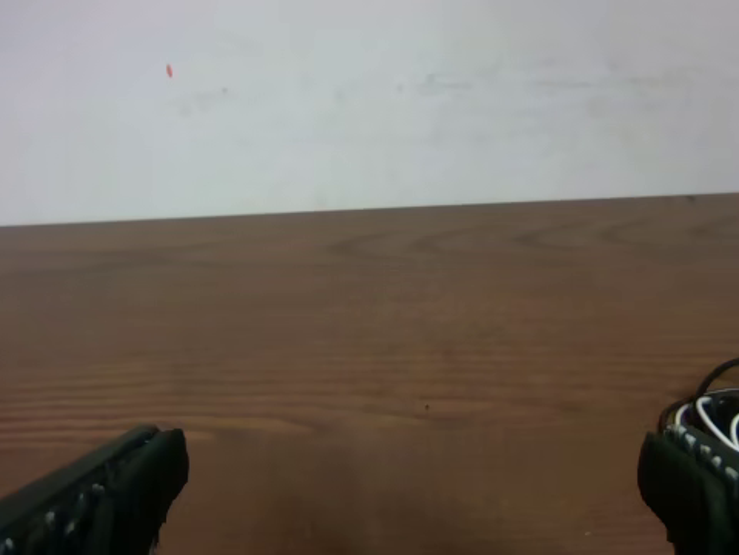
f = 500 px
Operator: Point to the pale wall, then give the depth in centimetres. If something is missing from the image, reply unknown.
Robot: (413, 93), 56.0 centimetres
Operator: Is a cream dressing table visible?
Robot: no
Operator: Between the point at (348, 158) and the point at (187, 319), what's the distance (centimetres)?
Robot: 27.0 centimetres
